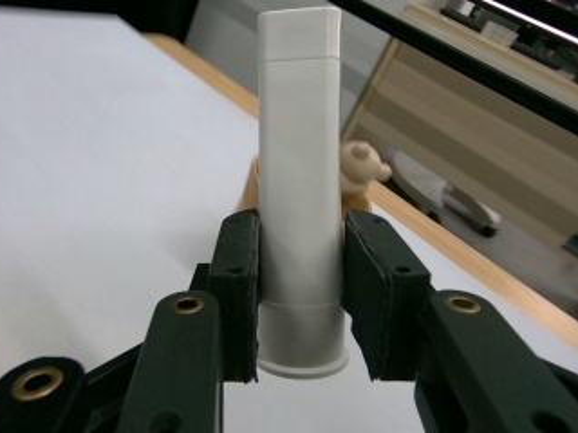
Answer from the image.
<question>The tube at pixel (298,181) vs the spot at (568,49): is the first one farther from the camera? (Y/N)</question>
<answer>N</answer>
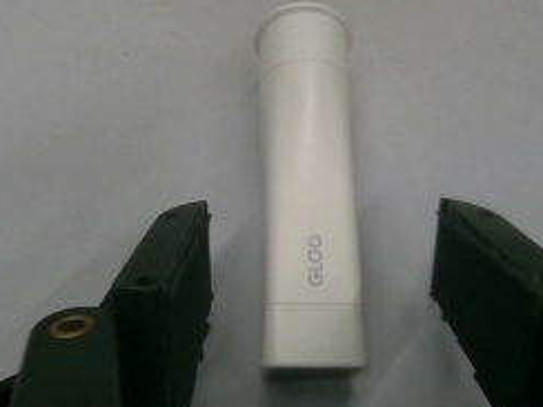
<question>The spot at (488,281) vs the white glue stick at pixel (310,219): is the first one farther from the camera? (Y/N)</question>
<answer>N</answer>
